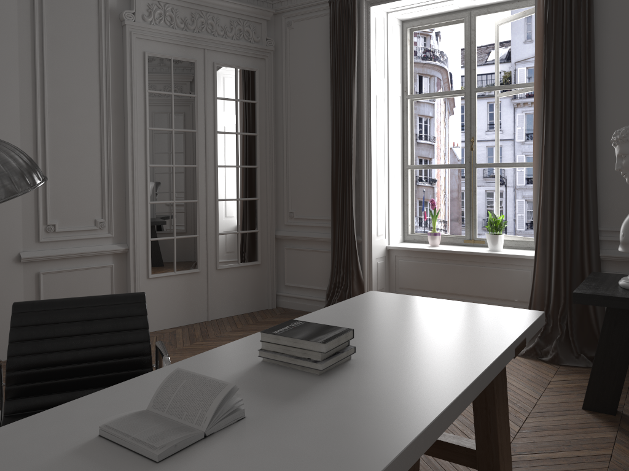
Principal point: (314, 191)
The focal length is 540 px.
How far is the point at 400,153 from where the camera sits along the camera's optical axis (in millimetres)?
5686

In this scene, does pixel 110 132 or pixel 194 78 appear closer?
pixel 110 132

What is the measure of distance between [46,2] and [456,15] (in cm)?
369

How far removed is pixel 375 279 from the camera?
525cm

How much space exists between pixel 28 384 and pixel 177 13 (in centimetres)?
385

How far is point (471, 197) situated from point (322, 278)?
1685 millimetres

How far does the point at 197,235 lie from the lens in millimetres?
5176

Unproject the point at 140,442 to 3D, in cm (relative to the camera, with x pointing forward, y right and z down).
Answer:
(124, -40, 57)

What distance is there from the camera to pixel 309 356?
173cm

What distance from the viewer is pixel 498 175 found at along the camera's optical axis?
18.5 feet

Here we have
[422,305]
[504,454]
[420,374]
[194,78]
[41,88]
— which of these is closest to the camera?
[420,374]

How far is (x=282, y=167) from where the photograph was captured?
19.0 feet

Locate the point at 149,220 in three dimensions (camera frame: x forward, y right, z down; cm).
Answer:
(487, -148, 26)

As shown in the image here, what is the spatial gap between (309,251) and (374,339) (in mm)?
3531

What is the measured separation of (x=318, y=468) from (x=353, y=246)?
4.05 metres

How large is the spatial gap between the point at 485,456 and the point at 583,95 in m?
2.87

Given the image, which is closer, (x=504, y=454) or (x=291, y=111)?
(x=504, y=454)

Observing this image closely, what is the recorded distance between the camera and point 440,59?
8.29 m

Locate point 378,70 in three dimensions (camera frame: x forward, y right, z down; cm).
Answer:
(528, 62, -118)

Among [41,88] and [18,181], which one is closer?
[18,181]

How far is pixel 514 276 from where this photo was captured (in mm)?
4806

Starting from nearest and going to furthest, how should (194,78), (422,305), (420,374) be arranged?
(420,374) → (422,305) → (194,78)

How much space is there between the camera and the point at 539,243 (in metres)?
4.27
